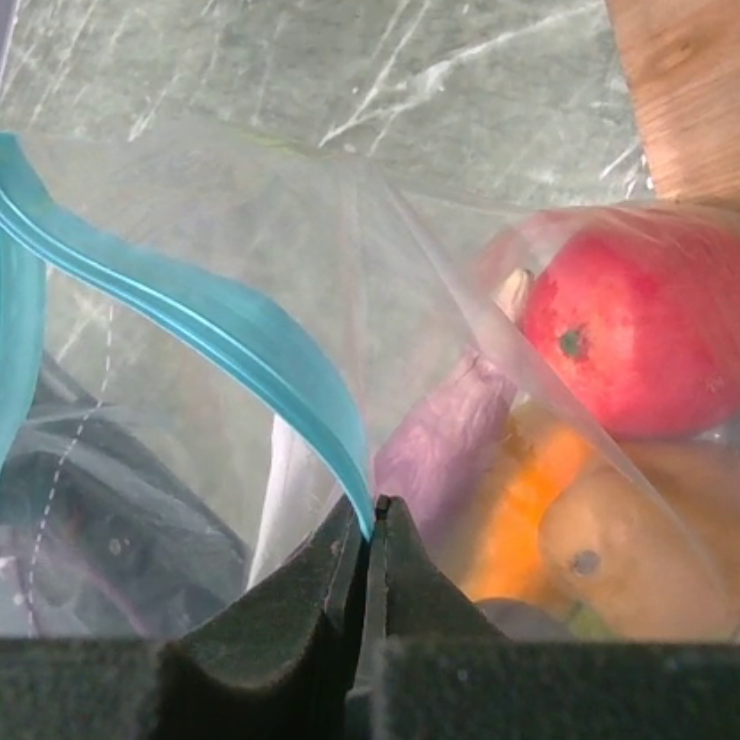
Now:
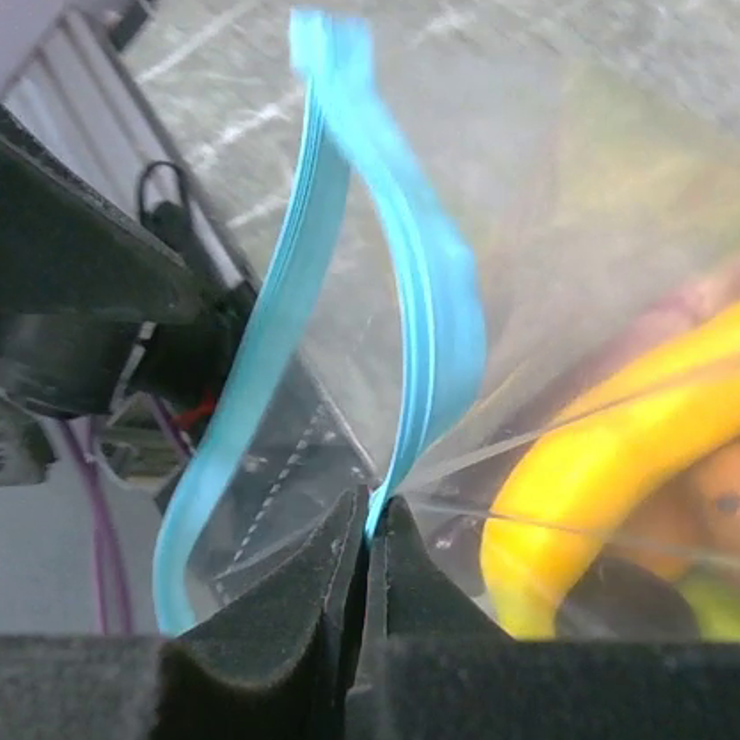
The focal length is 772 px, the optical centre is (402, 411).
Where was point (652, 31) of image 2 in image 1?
[263, 62]
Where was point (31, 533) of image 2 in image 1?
hidden
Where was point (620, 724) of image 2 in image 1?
on the gripper
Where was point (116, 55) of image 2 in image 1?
out of view
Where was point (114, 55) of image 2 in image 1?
out of view
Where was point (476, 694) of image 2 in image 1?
on the gripper
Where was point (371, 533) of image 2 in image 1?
on the gripper
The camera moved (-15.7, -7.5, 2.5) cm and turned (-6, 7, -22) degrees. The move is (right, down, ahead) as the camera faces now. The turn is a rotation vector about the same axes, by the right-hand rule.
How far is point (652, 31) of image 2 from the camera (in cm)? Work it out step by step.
Match in image 1: (263, 62)
Lens distortion: small
Without the rotation = (263, 62) rotated by (6, -7, 22) degrees = (324, -95)
Disparity in x = 324 - 652 = -328 px
Pixels from centre = 324 - 402 = -78 px
Depth = (focal length × move right - pixels from centre × move ahead) / disparity = (772 × (-15.7) - (-78) × 2.5) / (-328) = (-12120.4 - (-195)) / (-328) = -11925.4 / (-328) = 36.4 cm
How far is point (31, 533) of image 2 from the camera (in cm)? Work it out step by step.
Match in image 1: hidden, so can't triangulate
Estimated depth ≈ 52.3 cm
